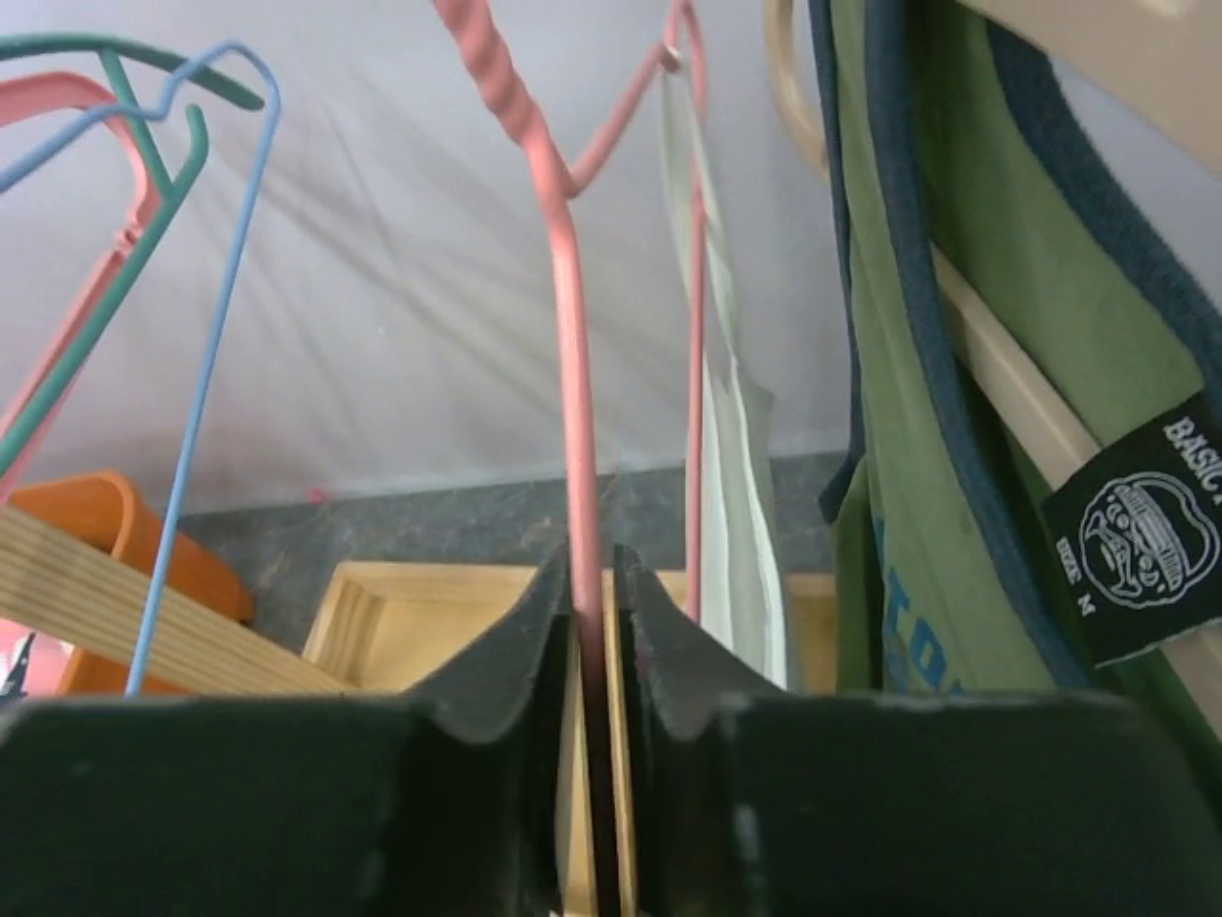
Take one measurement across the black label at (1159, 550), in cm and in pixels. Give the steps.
Actual size ≈ 3.8 cm
Edge pixels: (1121, 440), (1187, 630)
Apparent size = √((1187 − 1121)² + (630 − 440)²) = 201 px
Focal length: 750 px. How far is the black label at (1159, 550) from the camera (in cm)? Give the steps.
Distance = focal length × actual size ÷ apparent size = 750 × 3.8 ÷ 201 = 14.2 cm
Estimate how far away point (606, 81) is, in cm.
37.4
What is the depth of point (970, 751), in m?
0.033
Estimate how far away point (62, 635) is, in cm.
38.3
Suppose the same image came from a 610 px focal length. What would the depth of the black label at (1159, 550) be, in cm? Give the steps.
Distance = focal length × actual size ÷ apparent size = 610 × 3.8 ÷ 201 = 11.5 cm
